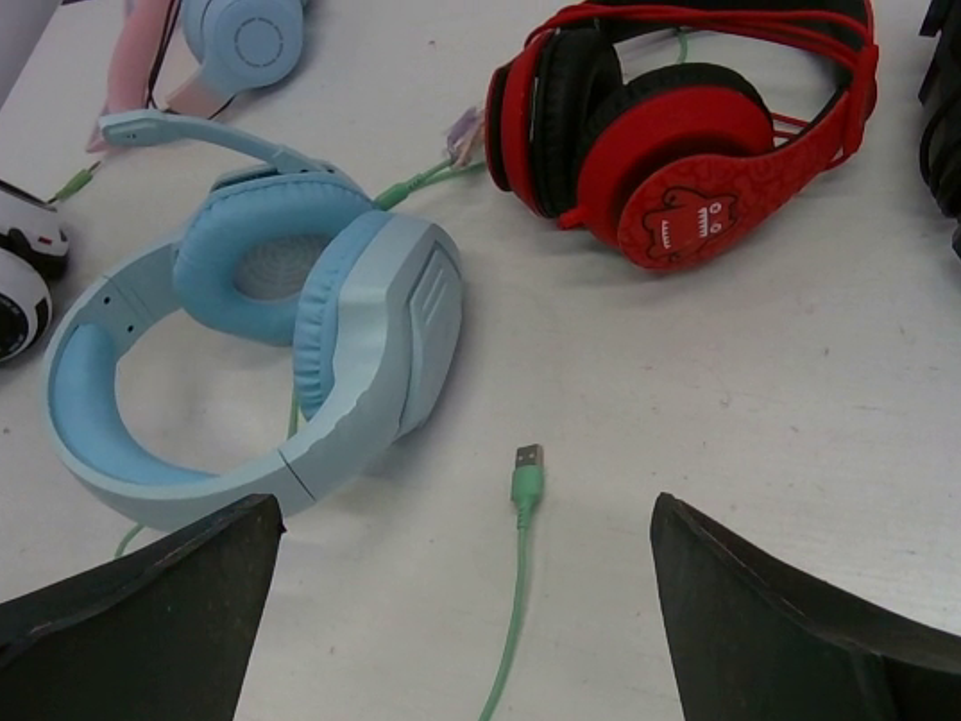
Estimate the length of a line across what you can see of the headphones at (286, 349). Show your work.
True size ≈ 19.1 cm
Endpoints: (80, 301), (442, 386)
Apparent size = √((442 − 80)² + (386 − 301)²) = 372 px
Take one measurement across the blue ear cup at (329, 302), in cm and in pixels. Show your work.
True size ≈ 8.9 cm
Endpoints: (297, 394), (359, 217)
Apparent size = √((359 − 297)² + (394 − 217)²) = 188 px
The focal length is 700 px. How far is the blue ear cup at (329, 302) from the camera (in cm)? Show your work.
Distance = focal length × true size ÷ apparent size = 700 × 8.9 ÷ 188 = 33.1 cm
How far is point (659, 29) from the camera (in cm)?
37.1
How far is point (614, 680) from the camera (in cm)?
28.8
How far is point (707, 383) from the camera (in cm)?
31.9
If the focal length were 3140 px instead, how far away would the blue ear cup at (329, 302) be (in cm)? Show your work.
Distance = focal length × true size ÷ apparent size = 3140 × 8.9 ÷ 188 = 148.6 cm
